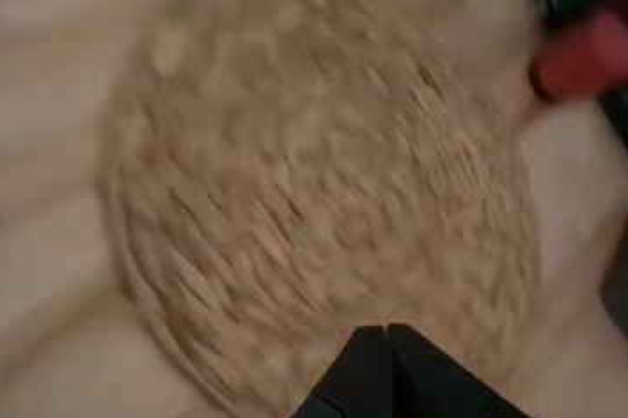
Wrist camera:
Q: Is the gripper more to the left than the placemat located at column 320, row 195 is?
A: Nope.
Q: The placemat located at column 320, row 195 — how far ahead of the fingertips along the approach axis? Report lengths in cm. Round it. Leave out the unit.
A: 29
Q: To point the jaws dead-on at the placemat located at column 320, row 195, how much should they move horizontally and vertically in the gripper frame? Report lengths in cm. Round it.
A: left: 2, down: 4
